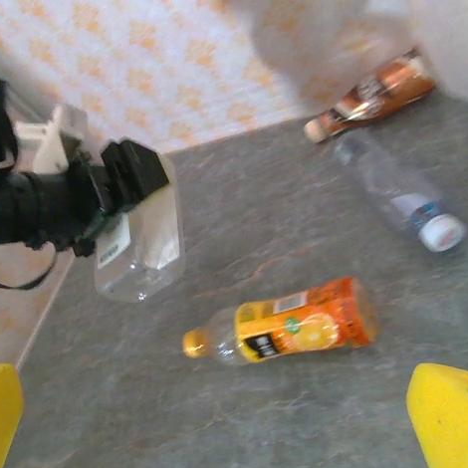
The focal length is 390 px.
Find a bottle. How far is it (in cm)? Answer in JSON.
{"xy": [332, 316], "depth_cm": 34.6}
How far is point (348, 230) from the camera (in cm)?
45.9
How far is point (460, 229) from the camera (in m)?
0.36
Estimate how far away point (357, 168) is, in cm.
49.9
